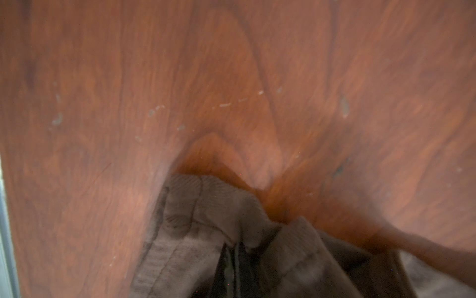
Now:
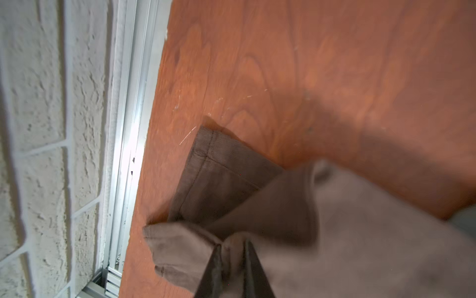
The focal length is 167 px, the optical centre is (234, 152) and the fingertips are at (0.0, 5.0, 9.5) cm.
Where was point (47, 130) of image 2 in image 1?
out of view
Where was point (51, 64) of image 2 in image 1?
out of view
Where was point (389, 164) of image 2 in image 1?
[449, 220]
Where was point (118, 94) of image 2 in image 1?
out of view
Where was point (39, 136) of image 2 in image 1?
out of view
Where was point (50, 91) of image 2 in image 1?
out of view
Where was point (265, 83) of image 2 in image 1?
[260, 76]
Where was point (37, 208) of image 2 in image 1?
out of view
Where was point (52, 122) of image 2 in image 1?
out of view
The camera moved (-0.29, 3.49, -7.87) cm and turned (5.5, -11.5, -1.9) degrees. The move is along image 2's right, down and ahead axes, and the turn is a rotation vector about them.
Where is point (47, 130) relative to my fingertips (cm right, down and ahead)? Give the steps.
Same point in image 1: out of view, so can't triangulate
Estimated depth ~ 16.4 cm
Right of the camera = (x - centre x) * depth / focal length = (47 - 234) * 16.4 / 167 = -18.4 cm
Down from the camera = (y - centre y) * depth / focal length = (130 - 152) * 16.4 / 167 = -2.2 cm
Offset = (right, down, depth) - fingertips = (-18.4, -2.2, 16.4) - (0.0, 5.0, 9.5) = (-18.4, -7.2, 6.9) cm
If I closed now, would that point be between the fingertips? no
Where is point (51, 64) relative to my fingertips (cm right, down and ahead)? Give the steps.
Same point in image 1: out of view, so can't triangulate
Estimated depth ~ 14.7 cm
Right of the camera ~ -16.1 cm
Down from the camera ~ -7.4 cm
Offset = (right, down, depth) - fingertips = (-16.1, -7.4, 14.7) - (0.0, 5.0, 9.5) = (-16.1, -12.4, 5.2) cm
If I closed now, would that point be between the fingertips? no
